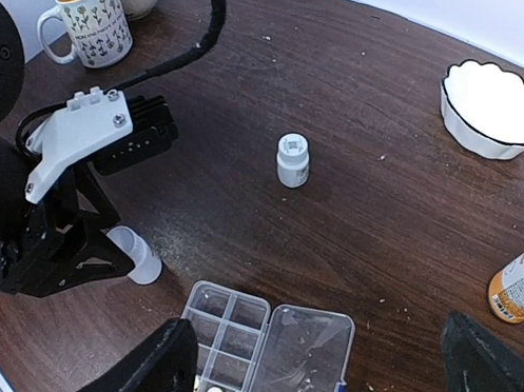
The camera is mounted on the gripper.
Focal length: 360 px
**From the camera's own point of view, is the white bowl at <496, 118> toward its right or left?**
Right.

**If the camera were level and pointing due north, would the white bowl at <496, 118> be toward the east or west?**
East.

